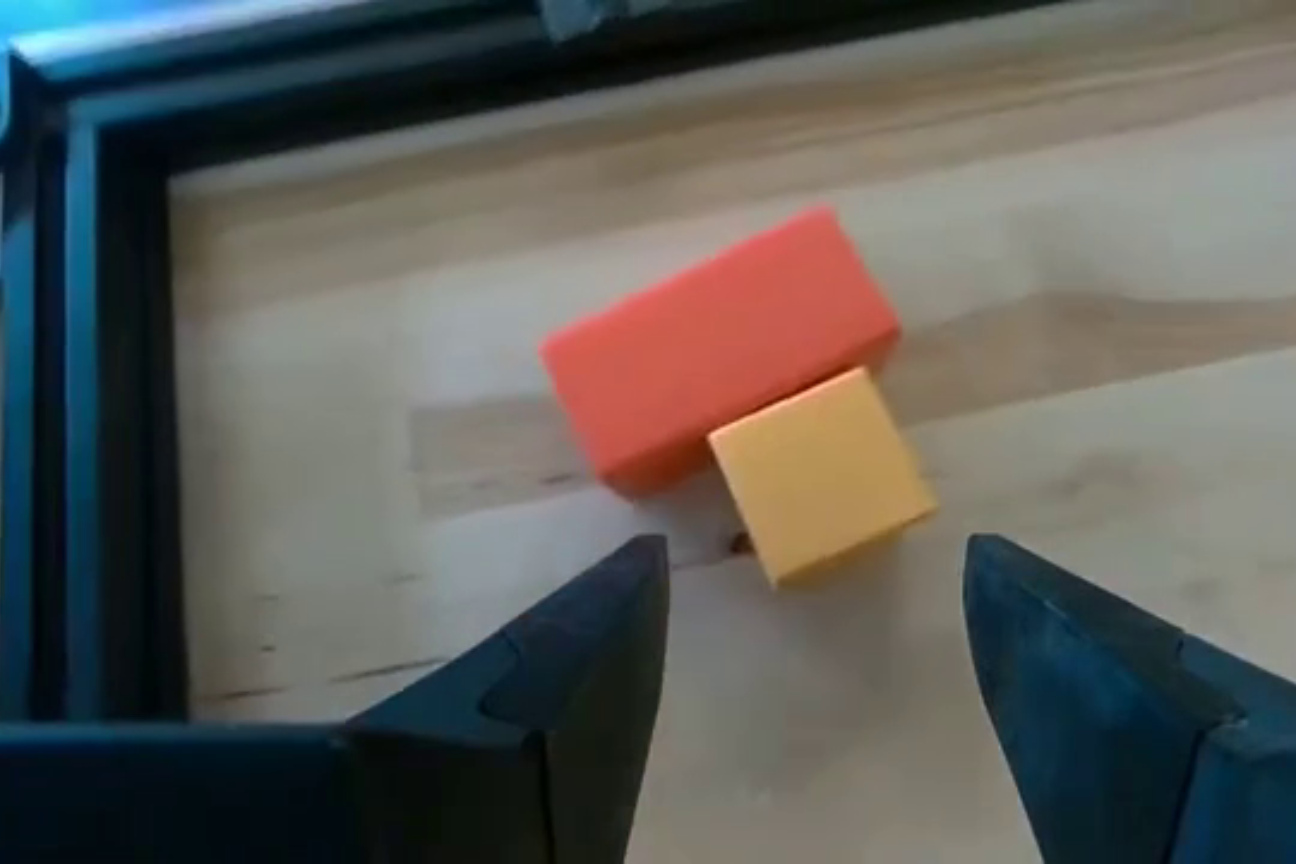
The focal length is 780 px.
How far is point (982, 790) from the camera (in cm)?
15.1
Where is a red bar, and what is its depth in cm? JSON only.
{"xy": [718, 344], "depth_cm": 14.2}
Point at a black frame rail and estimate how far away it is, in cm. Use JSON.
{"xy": [80, 411], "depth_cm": 15.5}
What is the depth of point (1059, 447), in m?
0.17
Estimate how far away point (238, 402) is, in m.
0.17
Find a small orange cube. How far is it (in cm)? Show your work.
Pixel: (819, 476)
Edges: (739, 512), (903, 436)
Apparent size = sqrt((903 - 739)^2 + (512 - 436)^2) = 181 px
Actual size ≈ 3.1 cm
Depth = focal length * actual size / apparent size = 780 * 3.1 / 181 = 13.4 cm
